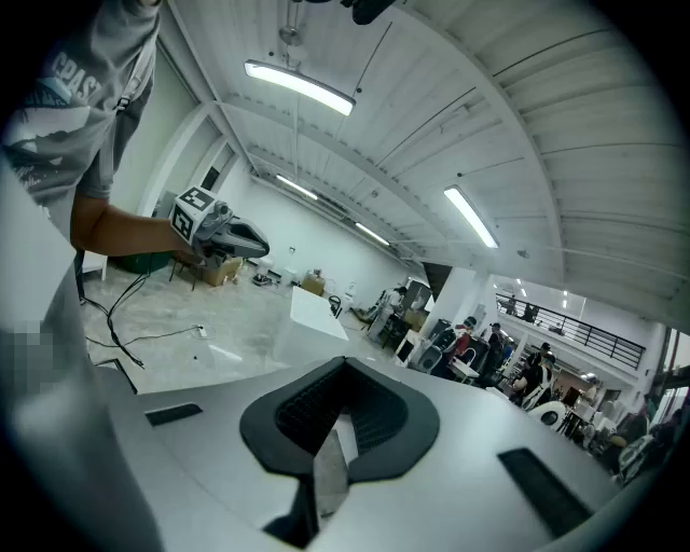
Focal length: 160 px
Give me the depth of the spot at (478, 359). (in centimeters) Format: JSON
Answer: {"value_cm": 240}
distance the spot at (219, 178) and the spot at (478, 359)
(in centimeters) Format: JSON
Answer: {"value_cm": 662}
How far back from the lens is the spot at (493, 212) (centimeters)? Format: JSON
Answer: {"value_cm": 159}
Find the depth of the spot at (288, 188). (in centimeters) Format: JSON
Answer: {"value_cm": 420}
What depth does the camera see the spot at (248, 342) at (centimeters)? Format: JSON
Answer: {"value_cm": 165}
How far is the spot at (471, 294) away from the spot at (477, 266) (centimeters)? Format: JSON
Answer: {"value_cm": 62}
